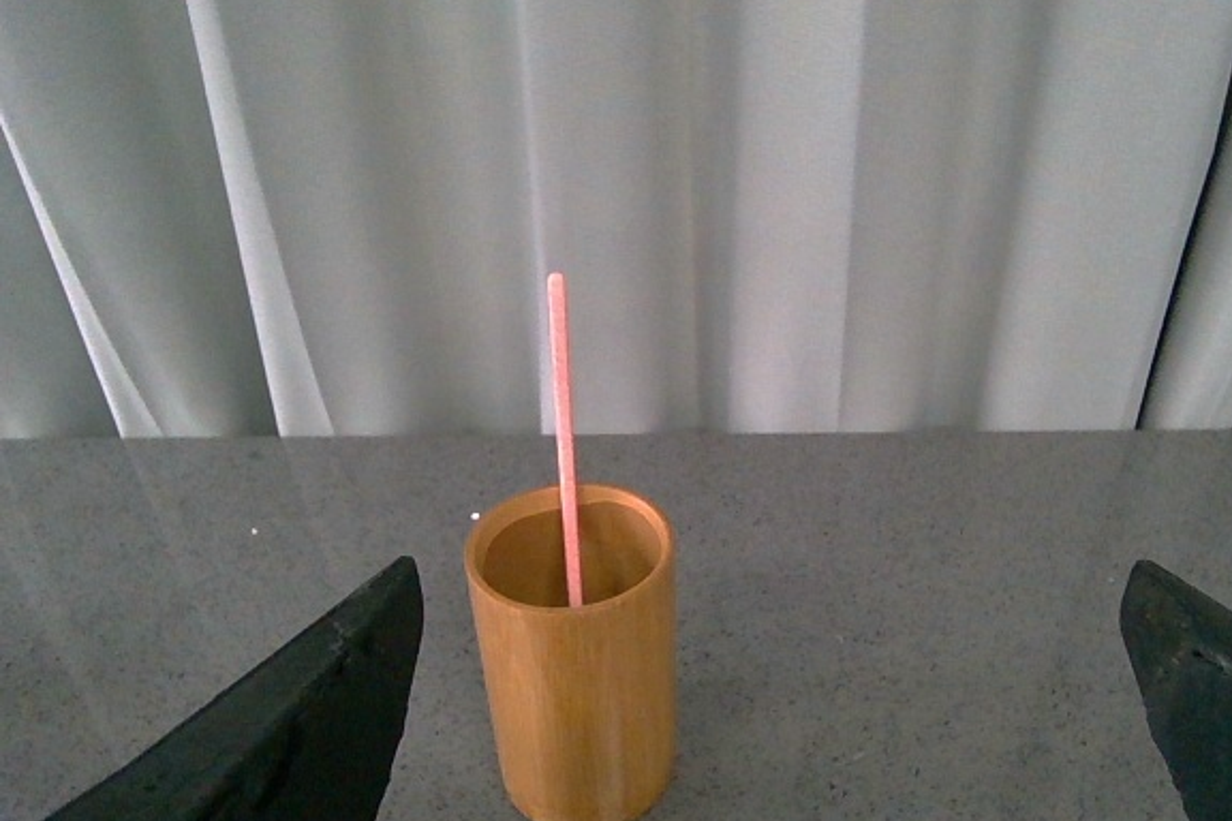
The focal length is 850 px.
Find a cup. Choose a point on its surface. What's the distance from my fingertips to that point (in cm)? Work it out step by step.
Where the fingertips would meet: at (752, 583), depth ≈ 10.0 cm
Cup: at (578, 678), depth ≈ 32.3 cm
Forward = object depth - fingertip depth = 32.3 - 10.0 = 22.3 cm
Right of the fingertips ≈ -4.9 cm
Down from the fingertips ≈ 8.6 cm
Distance = √(forward² + right² + down²) = √(22.3² + (-4.9)² + 8.6²) = 24.4 cm
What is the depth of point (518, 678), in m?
0.329
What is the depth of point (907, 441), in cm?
63.9
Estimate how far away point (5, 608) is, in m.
0.497
